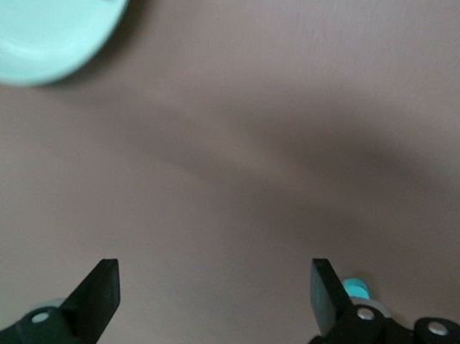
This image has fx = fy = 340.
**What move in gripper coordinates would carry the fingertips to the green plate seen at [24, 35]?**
Left: 14.2 centimetres, up: 13.1 centimetres, forward: 8.7 centimetres

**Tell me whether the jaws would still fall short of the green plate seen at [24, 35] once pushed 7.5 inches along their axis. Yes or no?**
No

